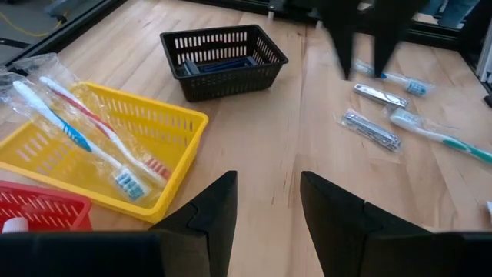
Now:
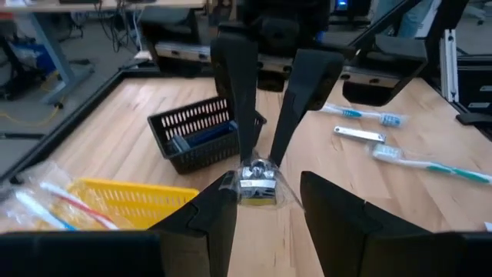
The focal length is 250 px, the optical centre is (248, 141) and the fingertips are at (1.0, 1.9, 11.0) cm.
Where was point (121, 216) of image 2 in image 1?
[123, 128]
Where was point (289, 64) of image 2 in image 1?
out of view
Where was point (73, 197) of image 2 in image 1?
[74, 98]
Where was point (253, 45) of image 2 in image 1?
out of view
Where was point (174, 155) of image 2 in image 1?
[185, 77]
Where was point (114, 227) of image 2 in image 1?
[116, 136]
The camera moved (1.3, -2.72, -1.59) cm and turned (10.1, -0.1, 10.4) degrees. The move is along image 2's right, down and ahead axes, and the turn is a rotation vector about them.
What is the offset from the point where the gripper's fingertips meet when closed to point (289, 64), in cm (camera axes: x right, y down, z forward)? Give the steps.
In image 1: out of view, so can't triangulate
Estimated depth ≈ 17.1 cm
Right of the camera = (x - centre x) · depth / focal length = (289 - 248) · 17.1 / 250 = 2.8 cm
Down from the camera = (y - centre y) · depth / focal length = (64 - 141) · 17.1 / 250 = -5.3 cm
From the fingertips = (right, down, depth) - fingertips = (2.8, -5.3, 17.1) - (1.0, 1.9, 11.0) = (1.8, -7.2, 6.1) cm
Would closing now pinch that exact spot? no
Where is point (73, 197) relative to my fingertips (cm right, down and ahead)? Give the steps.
In image 1: (74, 98)
Lens distortion: small
Corrected for the turn = (74, 98) rotated by (-10.1, 0.1, -10.4) degrees = (74, 174)
Shift in y = 174 - 197 = -23 px
Pixels from centre = 174 - 141 = 33 px
Depth = (focal length · move down - pixels from centre · move ahead) / shift = (250 · (-2.72) - 33 · (-1.59)) / (-23) = (-680 - (-52.47)) / (-23) = -627.53 / (-23) = 27.3 cm
Right of the camera ≈ -19.4 cm
Down from the camera ≈ 6.2 cm
From the fingertips = (right, down, depth) - fingertips = (-19.4, 6.2, 27.3) - (1.0, 1.9, 11.0) = (-20.4, 4.3, 16.3) cm
Would closing now pinch that exact spot? no
